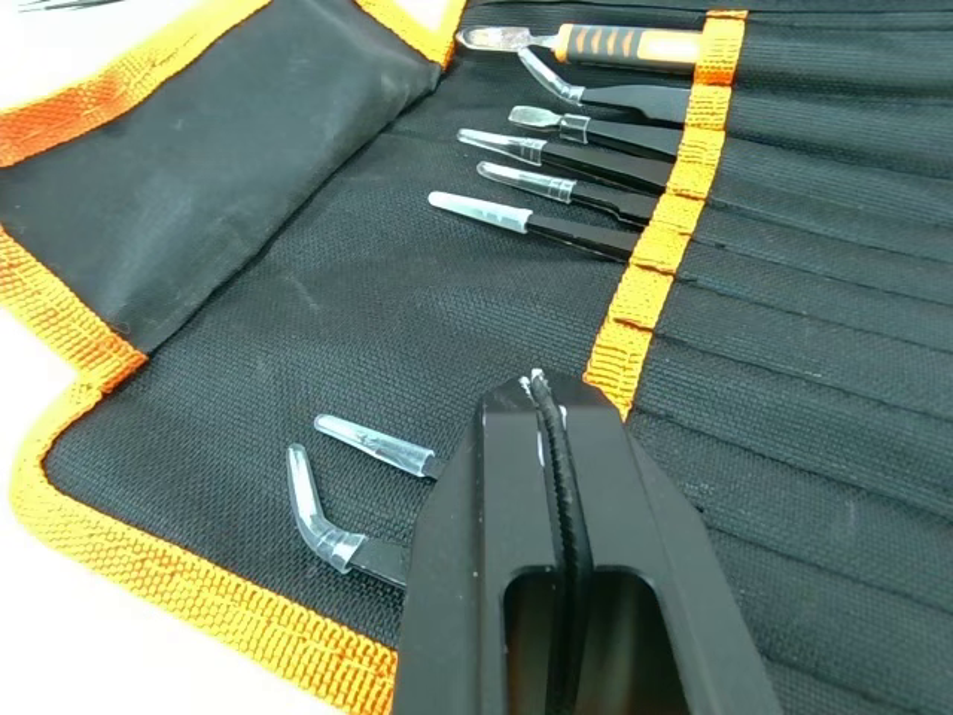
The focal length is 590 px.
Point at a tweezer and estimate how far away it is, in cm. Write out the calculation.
Pixel: (633, 172)
Opposite edges: (459, 131), (665, 179)
Apparent size = √((665 − 459)² + (179 − 131)²) = 212 px
Real size ≈ 5.6 cm
Depth = focal length × real size / apparent size = 590 × 5.6 / 212 = 15.6 cm
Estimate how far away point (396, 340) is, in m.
0.116
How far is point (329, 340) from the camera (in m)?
0.117
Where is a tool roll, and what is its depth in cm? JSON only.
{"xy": [227, 246], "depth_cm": 13.4}
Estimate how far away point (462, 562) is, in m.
0.060
